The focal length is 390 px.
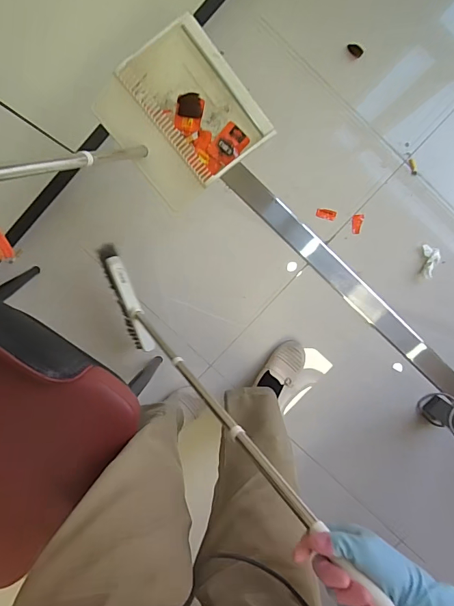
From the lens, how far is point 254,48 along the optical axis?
3.827ft

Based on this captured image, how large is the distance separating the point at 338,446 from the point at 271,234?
3.444ft

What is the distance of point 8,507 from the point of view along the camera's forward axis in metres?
0.792

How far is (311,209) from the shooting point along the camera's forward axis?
3.770ft

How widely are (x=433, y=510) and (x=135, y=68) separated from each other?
1.521 meters

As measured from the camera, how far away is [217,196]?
113.0cm

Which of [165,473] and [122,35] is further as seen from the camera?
[122,35]

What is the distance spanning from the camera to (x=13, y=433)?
818 mm

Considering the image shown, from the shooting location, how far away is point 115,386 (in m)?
0.719

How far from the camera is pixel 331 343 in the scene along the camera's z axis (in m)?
1.616

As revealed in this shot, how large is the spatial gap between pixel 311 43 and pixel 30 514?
1378 millimetres

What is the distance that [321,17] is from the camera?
3.544ft

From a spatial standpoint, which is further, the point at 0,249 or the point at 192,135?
the point at 192,135

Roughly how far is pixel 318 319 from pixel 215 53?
44.87 inches

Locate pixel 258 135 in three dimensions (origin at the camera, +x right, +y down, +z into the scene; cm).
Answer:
(6.0, -32.0, 74.8)

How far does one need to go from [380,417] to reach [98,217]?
118.2 cm

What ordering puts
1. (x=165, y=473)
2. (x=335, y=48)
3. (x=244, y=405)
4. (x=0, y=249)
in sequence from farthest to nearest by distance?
(x=335, y=48) > (x=244, y=405) > (x=165, y=473) > (x=0, y=249)

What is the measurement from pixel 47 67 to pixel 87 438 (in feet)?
2.921

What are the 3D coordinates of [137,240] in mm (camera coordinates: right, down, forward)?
(-274, -191, 1193)

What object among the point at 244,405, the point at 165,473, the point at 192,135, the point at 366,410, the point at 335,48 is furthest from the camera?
the point at 366,410

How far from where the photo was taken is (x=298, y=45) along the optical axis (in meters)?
1.137

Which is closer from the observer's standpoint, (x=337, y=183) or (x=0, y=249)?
(x=0, y=249)

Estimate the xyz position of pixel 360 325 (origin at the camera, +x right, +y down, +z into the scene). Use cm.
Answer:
(49.0, 8.4, 143.3)
